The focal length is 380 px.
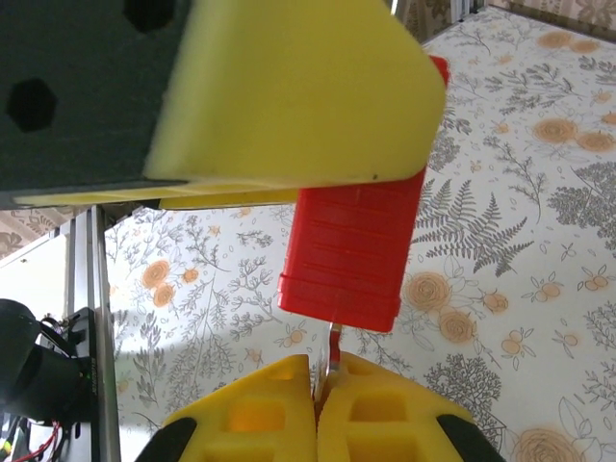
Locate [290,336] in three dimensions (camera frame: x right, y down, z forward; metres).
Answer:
(-0.020, 0.102, 0.362)

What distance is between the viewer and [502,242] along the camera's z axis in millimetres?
349

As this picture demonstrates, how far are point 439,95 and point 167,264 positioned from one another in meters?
0.474

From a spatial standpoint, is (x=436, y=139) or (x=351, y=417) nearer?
(x=351, y=417)

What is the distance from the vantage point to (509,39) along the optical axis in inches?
20.88

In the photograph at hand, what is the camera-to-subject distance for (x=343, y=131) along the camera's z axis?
0.047 meters

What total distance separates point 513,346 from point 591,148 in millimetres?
232

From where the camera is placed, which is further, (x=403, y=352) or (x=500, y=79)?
(x=500, y=79)

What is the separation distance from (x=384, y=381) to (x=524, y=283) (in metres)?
0.298

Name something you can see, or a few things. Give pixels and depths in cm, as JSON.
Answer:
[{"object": "red padlock", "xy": [351, 241], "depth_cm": 6.1}, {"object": "key", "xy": [333, 346], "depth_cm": 7.8}]

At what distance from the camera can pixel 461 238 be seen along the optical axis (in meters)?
0.366

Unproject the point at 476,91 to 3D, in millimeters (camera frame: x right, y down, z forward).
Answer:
(217, -181, 486)

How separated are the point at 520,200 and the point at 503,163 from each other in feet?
0.180

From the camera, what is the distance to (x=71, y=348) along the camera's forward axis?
1.415 feet

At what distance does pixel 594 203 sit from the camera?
34.3 cm

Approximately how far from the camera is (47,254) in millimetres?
580

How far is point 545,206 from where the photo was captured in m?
0.357

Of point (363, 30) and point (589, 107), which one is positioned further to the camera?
point (589, 107)
